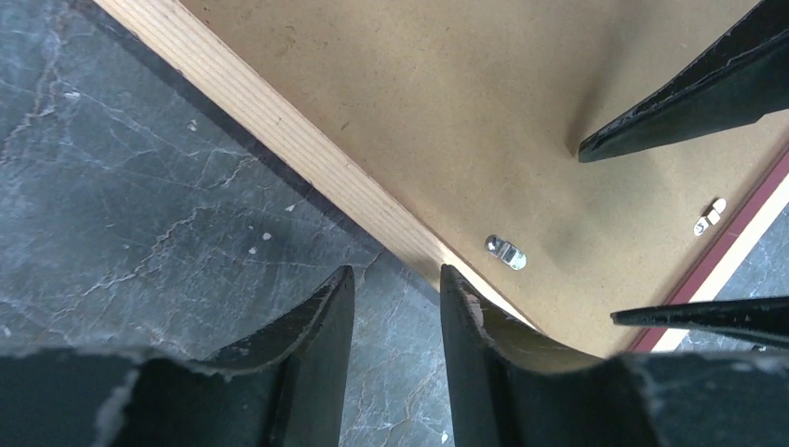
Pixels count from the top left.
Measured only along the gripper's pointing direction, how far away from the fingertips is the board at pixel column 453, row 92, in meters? 0.054 m
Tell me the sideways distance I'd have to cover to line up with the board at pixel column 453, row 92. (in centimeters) 2.2 cm right
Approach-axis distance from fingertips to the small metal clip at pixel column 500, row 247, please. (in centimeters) 2.1 cm
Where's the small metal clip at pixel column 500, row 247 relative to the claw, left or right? Right
